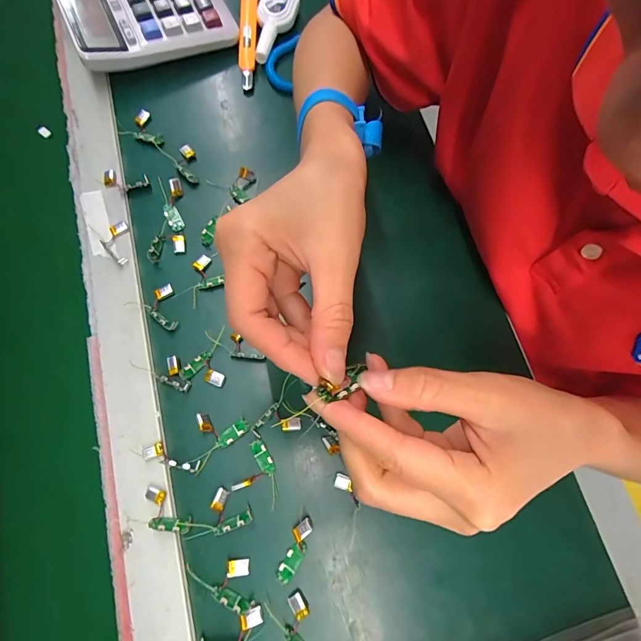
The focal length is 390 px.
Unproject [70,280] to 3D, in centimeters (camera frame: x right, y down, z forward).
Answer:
(-48.9, -7.8, 75.5)

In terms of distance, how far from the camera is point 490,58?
24.9 centimetres

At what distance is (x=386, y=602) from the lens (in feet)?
0.890

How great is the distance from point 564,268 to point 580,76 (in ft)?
0.426

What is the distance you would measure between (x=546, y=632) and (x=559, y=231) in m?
0.285

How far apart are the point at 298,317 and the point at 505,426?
11.5 cm

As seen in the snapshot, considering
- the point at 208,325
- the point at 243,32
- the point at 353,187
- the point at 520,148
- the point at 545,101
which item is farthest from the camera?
the point at 243,32

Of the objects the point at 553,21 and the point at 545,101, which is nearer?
the point at 553,21

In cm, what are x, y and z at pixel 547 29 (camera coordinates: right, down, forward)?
(12.2, -15.7, 20.8)

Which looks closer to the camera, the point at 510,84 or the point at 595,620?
the point at 510,84

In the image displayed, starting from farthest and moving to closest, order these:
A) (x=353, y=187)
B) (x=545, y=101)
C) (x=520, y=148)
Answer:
(x=520, y=148)
(x=545, y=101)
(x=353, y=187)

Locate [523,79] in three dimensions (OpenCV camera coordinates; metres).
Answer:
(0.120, -0.142, 0.227)

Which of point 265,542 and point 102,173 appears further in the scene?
point 102,173

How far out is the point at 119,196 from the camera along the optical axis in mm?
354

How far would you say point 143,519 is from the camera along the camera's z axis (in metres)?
0.280

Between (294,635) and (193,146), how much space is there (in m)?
0.411

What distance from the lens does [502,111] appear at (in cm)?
25.1

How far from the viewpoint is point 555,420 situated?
0.170 m

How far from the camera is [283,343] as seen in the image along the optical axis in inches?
6.86

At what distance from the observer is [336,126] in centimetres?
21.9

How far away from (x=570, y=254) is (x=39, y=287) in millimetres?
816

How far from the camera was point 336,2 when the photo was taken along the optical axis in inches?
11.62

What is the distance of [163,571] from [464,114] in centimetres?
39.2
